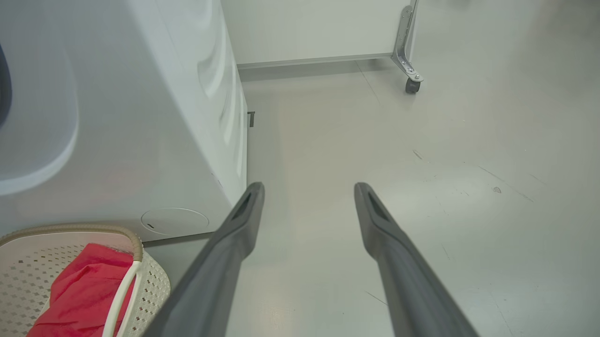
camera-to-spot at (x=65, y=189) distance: 30.3 cm
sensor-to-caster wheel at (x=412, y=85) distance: 78.2 cm
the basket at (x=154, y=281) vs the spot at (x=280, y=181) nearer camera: the basket at (x=154, y=281)
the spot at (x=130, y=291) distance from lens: 29.8 cm
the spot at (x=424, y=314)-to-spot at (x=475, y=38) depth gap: 106.8 cm
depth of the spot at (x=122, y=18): 18.0 cm
